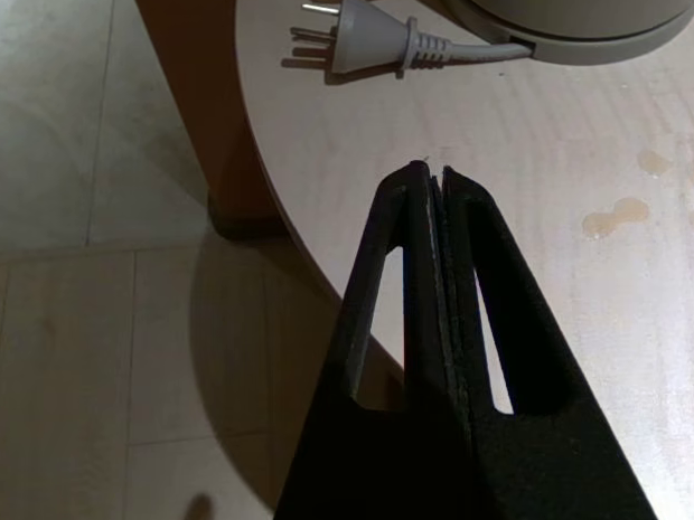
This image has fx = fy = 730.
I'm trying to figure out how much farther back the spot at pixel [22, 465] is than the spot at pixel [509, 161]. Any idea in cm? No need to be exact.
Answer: Estimated 69 cm.
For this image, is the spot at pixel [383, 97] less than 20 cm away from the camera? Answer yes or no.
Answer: No
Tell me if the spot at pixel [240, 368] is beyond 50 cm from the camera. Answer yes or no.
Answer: Yes
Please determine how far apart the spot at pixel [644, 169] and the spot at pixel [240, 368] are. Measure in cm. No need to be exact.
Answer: roughly 82 cm
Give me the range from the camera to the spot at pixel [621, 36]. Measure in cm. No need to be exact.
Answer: 33 cm.
